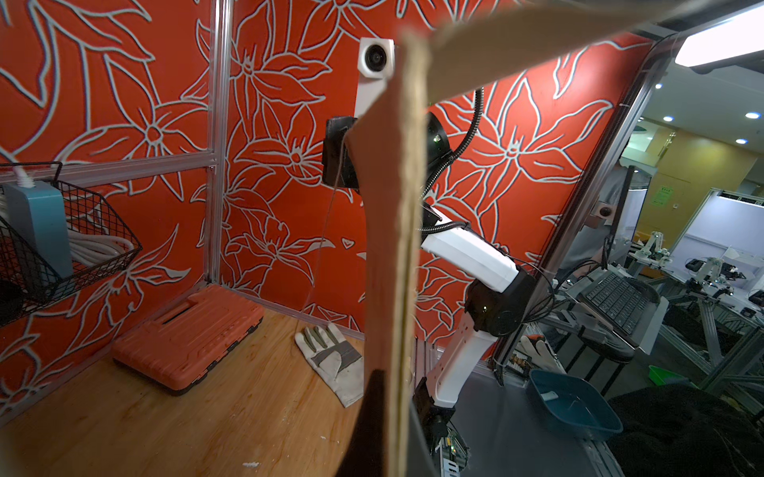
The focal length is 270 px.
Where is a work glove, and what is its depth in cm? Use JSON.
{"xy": [332, 356], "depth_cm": 76.0}
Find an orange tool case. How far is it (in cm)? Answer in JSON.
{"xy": [176, 346], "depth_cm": 60.7}
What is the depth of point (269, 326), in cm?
79.7
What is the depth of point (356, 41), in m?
0.671
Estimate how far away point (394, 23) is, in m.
0.647
